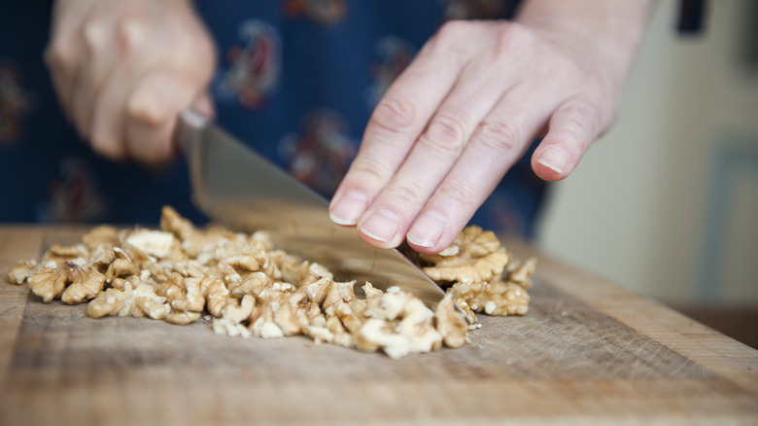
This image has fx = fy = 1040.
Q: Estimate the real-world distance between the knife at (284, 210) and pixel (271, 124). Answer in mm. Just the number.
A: 161
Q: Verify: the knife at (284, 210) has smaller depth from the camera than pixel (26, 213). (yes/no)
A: yes
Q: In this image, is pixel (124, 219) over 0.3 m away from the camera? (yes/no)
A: yes
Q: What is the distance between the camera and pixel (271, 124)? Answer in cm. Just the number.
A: 64.5
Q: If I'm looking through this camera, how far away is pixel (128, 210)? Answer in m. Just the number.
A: 0.673
